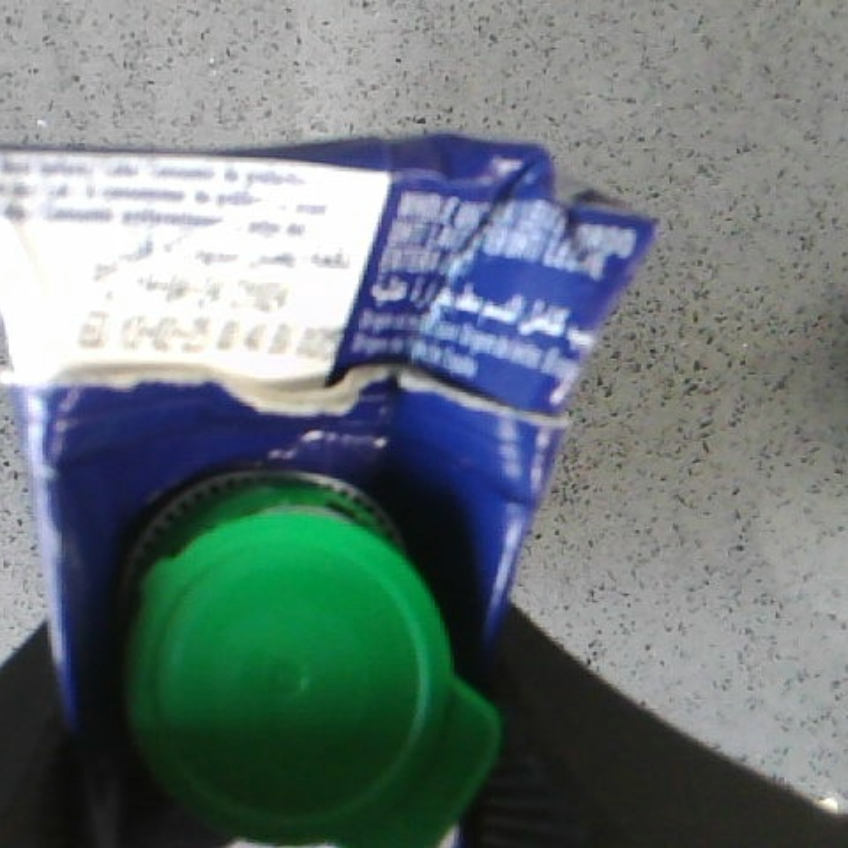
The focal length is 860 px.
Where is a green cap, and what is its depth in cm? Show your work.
Location: (302, 714)
Opposite edges: (127, 662), (457, 678)
Apparent size = sqrt((457 - 127)^2 + (678 - 662)^2) = 330 px
Real size ≈ 3.0 cm
Distance from the camera = focal length * real size / apparent size = 860 * 3.0 / 330 = 7.8 cm
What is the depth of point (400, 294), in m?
0.080
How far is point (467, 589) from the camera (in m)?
0.088
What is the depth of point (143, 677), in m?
0.076
